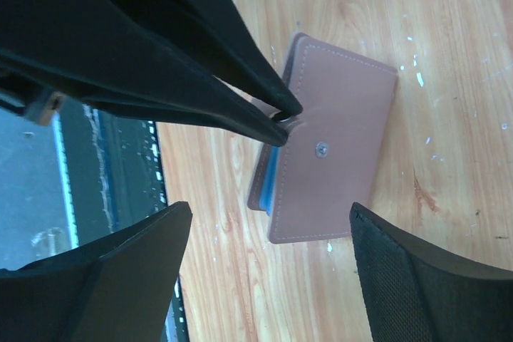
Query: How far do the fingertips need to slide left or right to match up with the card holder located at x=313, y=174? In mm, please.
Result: right: 25 mm
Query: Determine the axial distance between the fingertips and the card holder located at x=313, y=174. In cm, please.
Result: 2 cm
